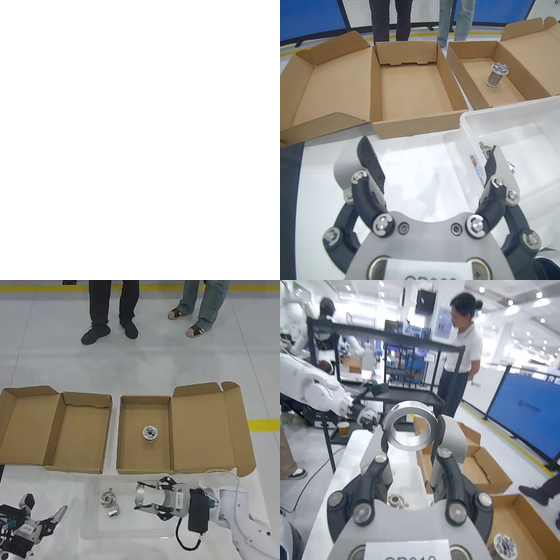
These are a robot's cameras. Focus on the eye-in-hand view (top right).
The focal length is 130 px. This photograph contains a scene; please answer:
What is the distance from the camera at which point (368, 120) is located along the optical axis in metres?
0.257

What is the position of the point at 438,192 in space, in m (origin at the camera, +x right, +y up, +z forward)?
(0.040, -0.110, 0.263)

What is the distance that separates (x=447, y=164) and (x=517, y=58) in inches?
17.09

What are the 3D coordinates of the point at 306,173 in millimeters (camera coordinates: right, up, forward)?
(-259, -77, 283)

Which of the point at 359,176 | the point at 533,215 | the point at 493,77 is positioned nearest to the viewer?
the point at 359,176

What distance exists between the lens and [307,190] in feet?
0.878

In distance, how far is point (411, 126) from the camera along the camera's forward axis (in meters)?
0.290

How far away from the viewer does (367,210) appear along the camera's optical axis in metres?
0.071

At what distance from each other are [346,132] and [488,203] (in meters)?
0.348

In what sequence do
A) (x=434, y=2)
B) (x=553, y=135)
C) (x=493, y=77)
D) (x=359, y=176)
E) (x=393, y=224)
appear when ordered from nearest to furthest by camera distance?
(x=393, y=224) < (x=359, y=176) < (x=553, y=135) < (x=493, y=77) < (x=434, y=2)

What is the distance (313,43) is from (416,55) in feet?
5.775

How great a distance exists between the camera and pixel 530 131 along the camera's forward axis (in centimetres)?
33.3

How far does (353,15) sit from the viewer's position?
1.295 m

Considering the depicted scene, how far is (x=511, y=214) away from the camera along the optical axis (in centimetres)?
7.4

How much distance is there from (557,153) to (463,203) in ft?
0.960

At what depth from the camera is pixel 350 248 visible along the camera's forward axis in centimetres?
6.5

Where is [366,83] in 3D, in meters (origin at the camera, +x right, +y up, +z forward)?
(-0.133, 0.139, 0.314)

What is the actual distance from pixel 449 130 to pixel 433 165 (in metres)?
0.107

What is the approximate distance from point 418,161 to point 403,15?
128.0cm

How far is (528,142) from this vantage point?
31.9cm

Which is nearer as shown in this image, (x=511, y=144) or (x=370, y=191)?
(x=370, y=191)

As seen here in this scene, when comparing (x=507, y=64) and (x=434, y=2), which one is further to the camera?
(x=434, y=2)

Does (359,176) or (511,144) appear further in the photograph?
(511,144)
